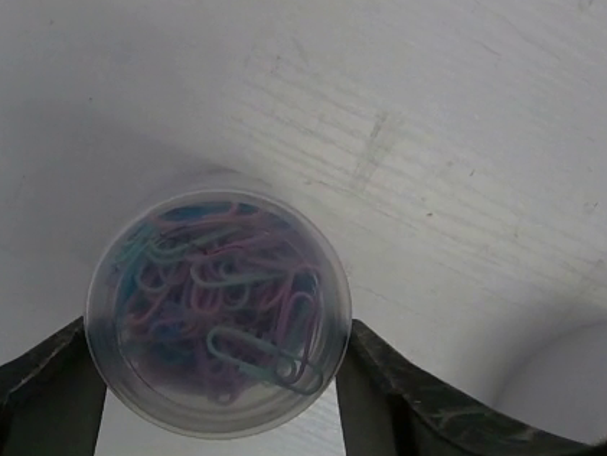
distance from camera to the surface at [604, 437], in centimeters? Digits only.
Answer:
15.6
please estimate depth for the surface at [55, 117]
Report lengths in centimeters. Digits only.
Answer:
16.0
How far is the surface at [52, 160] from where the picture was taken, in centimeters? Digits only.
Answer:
16.2
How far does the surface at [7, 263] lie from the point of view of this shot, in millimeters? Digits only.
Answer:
165
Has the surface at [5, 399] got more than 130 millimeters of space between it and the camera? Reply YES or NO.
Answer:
NO
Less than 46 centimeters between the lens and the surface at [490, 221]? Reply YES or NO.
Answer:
YES
